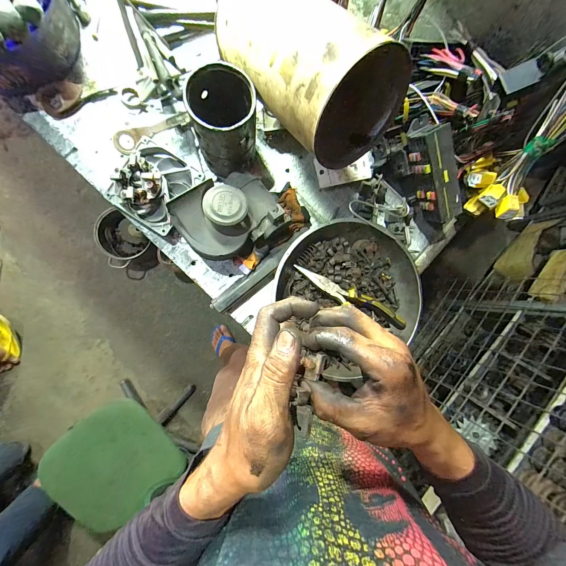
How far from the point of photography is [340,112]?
273mm

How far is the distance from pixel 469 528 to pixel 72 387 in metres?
1.470

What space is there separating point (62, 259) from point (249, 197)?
1.311 m

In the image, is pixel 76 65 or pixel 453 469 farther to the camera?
pixel 76 65

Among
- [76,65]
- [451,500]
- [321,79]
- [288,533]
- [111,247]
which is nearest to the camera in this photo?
[288,533]

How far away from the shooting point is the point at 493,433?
909mm

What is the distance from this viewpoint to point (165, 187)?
1.352ft

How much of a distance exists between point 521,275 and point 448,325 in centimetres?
41.7

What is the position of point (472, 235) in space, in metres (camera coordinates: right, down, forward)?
(1.067, -0.268, 1.466)

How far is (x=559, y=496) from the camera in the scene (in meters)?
0.647

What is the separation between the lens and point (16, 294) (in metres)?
1.189

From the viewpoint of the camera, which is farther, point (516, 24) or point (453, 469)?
point (516, 24)

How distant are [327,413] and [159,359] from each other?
1.309 m

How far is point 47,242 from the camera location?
4.091ft

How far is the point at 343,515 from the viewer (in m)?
0.218

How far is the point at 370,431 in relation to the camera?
7.94 inches

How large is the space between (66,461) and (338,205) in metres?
1.216

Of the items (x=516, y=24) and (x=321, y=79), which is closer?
(x=321, y=79)

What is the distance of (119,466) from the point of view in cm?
89.7

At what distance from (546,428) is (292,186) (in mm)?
962

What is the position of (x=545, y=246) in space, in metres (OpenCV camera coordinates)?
(1.246, -0.174, 1.236)

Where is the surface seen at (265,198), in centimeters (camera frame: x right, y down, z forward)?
(-2.7, -12.8, 39.7)

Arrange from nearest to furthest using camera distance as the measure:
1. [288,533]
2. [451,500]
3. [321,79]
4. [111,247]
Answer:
[288,533] < [321,79] < [451,500] < [111,247]
